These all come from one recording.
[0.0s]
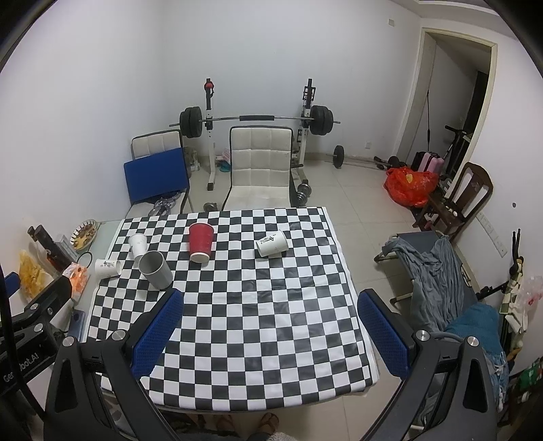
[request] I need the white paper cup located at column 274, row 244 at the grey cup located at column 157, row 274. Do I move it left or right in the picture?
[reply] left
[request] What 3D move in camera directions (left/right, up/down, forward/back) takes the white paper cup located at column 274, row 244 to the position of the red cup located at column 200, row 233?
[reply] left by 25.2 centimeters; up by 3.5 centimeters; back by 0.4 centimeters
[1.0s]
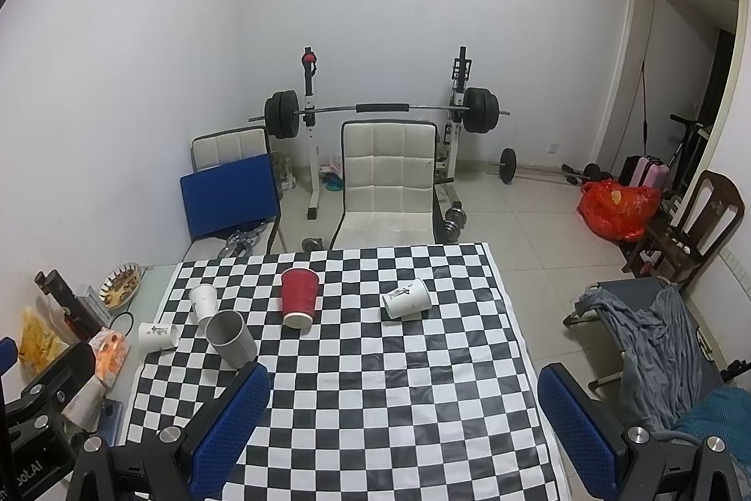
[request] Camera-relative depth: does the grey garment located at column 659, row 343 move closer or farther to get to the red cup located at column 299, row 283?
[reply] closer
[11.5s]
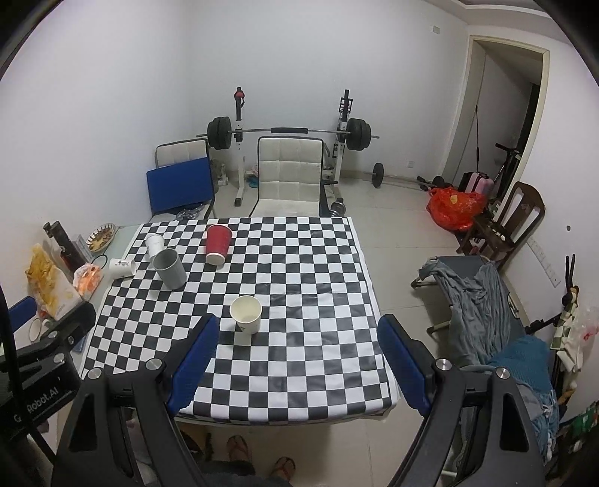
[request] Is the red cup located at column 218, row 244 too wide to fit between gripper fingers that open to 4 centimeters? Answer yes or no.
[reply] yes
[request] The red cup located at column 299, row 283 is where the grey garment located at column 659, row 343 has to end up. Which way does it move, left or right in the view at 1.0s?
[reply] left
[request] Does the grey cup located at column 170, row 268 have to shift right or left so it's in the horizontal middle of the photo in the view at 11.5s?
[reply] right
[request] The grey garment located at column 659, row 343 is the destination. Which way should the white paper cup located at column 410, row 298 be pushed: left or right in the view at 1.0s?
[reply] right
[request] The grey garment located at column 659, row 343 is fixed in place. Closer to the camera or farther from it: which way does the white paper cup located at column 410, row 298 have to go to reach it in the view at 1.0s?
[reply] farther
